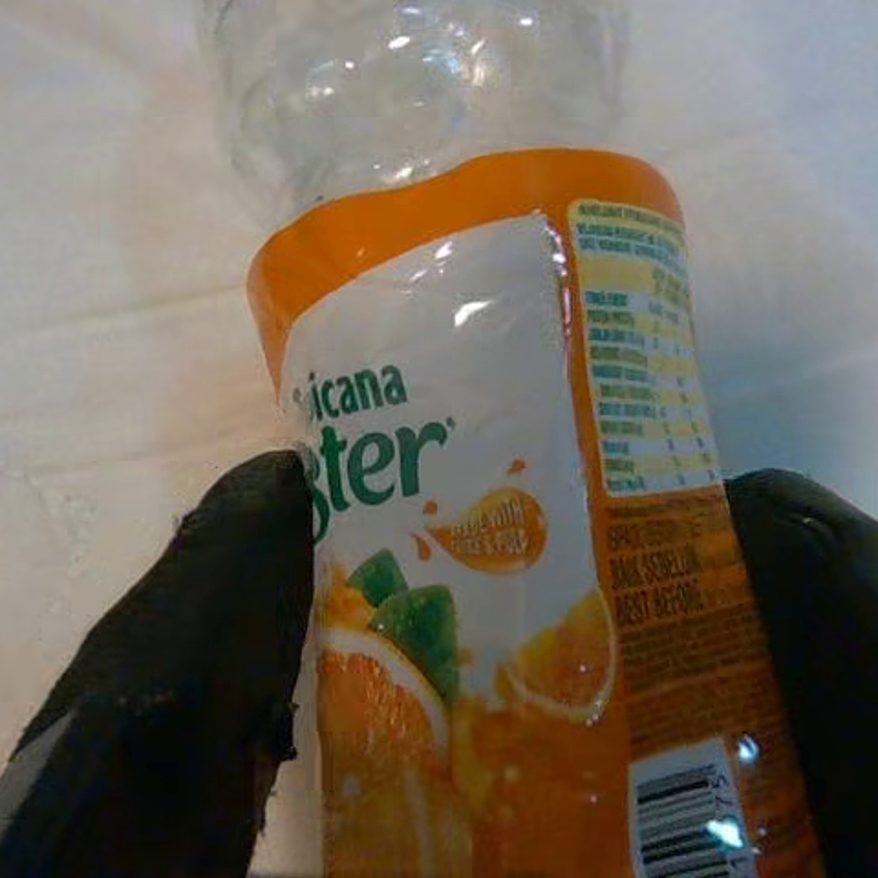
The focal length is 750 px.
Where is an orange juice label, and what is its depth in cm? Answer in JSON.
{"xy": [547, 690], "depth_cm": 7.1}
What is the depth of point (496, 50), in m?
0.093
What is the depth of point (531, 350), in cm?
7.8
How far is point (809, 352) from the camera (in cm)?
12.4
